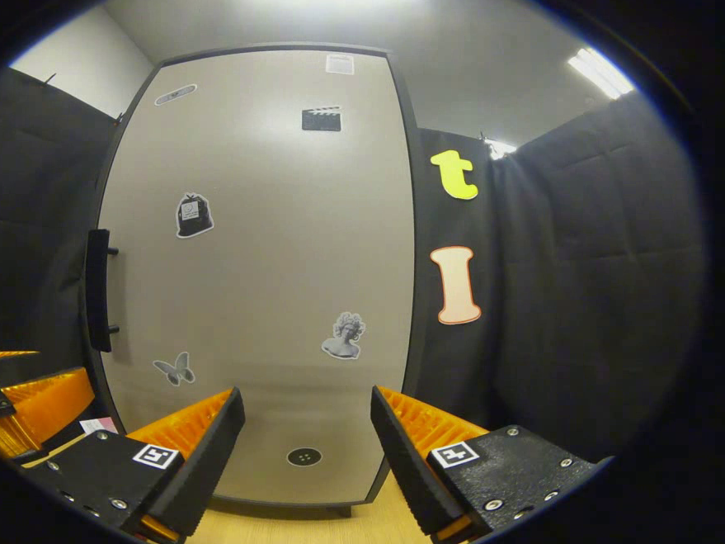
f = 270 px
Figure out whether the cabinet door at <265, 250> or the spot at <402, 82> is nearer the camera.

cabinet door at <265, 250>

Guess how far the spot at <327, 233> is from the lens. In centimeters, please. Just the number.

25.5

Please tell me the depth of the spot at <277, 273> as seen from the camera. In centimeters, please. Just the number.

24.4

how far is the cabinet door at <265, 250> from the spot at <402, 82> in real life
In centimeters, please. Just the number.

33.0

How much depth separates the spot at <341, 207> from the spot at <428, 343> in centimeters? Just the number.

76.9

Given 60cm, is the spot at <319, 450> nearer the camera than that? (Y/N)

Y

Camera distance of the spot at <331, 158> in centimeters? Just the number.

25.7

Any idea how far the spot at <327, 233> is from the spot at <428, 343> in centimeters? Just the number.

91.3

